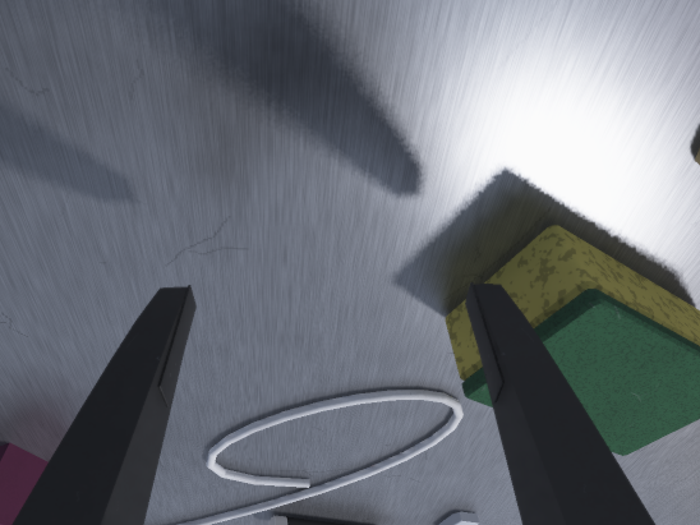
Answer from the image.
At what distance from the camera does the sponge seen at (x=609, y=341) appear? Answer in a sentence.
I'd say 14.6 centimetres.
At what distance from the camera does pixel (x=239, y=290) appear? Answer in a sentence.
I'd say 17.5 centimetres.
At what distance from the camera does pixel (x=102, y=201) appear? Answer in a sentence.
I'd say 14.6 centimetres.
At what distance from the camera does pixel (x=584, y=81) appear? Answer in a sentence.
I'd say 12.9 centimetres.
